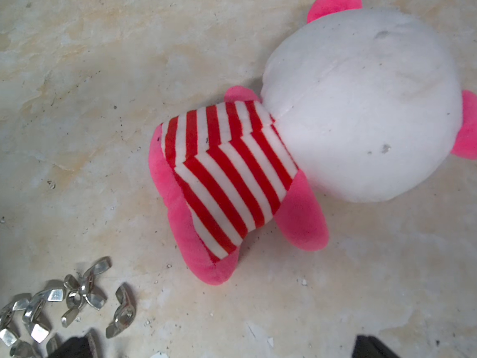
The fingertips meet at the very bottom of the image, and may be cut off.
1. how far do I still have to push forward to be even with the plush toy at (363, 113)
~3in
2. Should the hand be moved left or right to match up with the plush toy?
right
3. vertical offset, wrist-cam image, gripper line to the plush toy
up by 2in
